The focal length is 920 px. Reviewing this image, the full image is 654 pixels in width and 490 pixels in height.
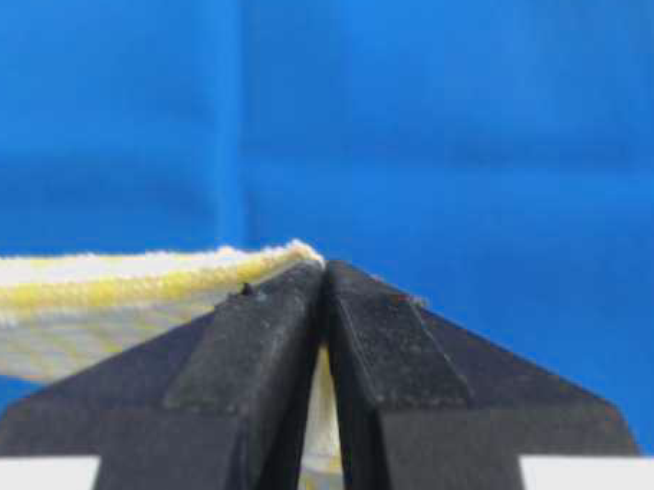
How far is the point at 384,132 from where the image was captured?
37.0 cm

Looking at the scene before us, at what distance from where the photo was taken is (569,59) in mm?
403

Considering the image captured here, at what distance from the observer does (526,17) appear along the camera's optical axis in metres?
0.409

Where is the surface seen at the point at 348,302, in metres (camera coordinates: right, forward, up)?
(0.003, 0.135, -0.008)

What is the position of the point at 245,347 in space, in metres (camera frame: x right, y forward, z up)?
(-0.010, 0.113, -0.013)

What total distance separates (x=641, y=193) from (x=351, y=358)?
11.52 inches

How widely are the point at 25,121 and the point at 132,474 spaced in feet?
0.933

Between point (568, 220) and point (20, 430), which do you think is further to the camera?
point (568, 220)

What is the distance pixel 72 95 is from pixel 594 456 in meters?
0.304

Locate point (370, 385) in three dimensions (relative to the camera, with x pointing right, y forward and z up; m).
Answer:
(0.005, 0.103, -0.016)

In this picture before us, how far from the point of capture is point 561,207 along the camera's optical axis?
0.370 metres

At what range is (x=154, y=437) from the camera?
0.089m

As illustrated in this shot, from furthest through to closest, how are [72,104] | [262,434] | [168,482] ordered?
1. [72,104]
2. [262,434]
3. [168,482]

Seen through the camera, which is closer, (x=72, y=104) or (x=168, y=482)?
(x=168, y=482)

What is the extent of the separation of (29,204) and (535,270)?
0.628 ft

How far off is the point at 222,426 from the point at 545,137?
0.316 meters

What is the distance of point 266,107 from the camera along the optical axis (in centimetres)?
36.5

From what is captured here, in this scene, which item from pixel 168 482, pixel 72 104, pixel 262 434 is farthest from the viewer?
pixel 72 104

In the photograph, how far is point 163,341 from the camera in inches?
4.53

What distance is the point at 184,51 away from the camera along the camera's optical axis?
36.9 centimetres

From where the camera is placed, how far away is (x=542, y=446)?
8.9 cm

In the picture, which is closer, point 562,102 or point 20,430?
point 20,430

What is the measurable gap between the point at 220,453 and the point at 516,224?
289mm
